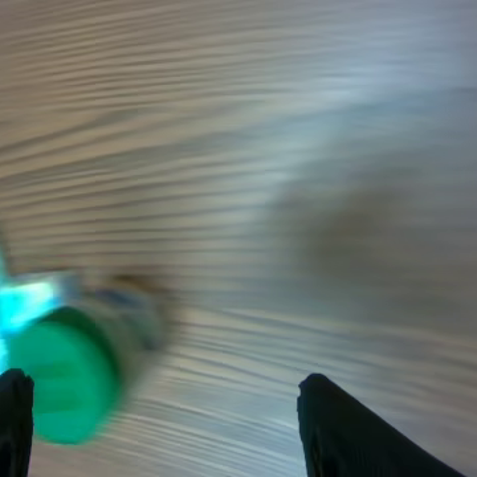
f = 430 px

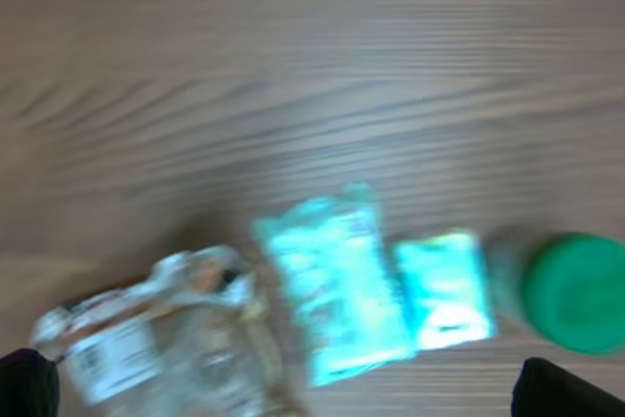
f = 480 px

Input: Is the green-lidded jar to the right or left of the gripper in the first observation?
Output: left
